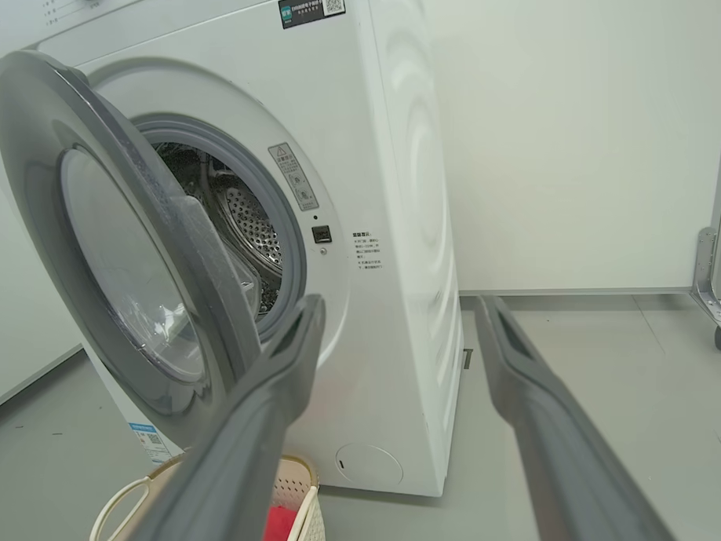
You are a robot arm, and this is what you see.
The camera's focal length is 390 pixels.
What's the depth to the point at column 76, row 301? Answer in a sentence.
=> Measured from the camera, the point at column 76, row 301 is 0.523 m away.
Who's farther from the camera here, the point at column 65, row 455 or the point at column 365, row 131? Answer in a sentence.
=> When the point at column 65, row 455 and the point at column 365, row 131 are compared by camera distance, the farther is the point at column 65, row 455.
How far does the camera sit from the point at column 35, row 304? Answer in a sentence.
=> In camera coordinates, the point at column 35, row 304 has a depth of 1.064 m.
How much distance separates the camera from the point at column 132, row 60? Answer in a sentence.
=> The point at column 132, row 60 sits 0.411 m from the camera.
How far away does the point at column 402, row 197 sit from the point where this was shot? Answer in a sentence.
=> From the viewpoint of this photo, the point at column 402, row 197 is 0.435 m away.
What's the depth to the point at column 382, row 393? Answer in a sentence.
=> Relative to the camera, the point at column 382, row 393 sits at a depth of 0.469 m.
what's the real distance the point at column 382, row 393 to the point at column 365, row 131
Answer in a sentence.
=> The point at column 365, row 131 lies at a distance from the point at column 382, row 393 of about 0.301 m.
